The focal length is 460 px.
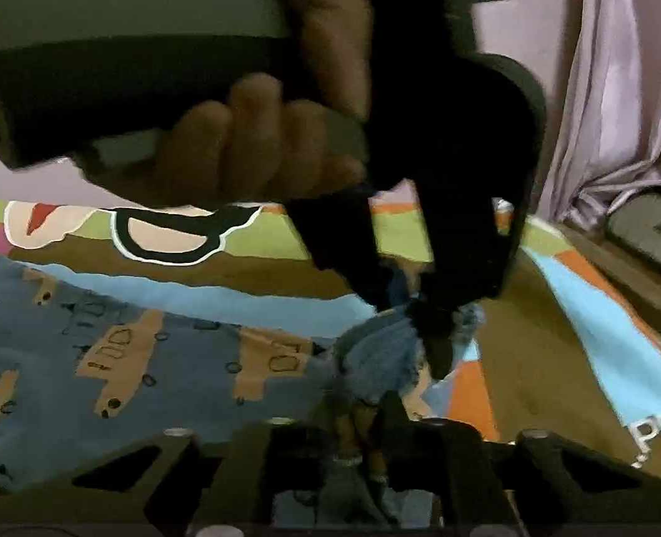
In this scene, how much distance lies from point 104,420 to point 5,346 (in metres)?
0.107

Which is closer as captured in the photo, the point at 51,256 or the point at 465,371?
the point at 465,371

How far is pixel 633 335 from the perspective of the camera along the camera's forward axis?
26.1 cm

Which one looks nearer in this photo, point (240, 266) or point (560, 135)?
point (240, 266)

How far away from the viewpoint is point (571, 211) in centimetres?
58.6

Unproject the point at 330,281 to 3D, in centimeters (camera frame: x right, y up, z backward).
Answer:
(0.0, -1.0, -37.2)

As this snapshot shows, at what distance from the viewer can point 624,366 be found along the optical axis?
0.818ft

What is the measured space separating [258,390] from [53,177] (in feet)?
1.444

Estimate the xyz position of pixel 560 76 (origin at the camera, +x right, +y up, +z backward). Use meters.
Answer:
(0.312, 0.270, -0.553)

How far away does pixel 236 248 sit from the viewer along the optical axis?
0.417 meters

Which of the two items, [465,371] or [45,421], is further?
[465,371]

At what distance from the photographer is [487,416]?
0.800ft

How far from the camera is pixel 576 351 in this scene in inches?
10.87

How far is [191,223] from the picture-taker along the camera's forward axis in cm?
45.1

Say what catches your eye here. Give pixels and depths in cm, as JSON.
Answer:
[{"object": "pants", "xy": [39, 359], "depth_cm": 24.3}]

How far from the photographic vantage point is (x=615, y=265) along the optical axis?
0.435 metres

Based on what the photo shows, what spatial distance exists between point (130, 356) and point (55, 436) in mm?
75

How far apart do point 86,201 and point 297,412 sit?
43.2 cm
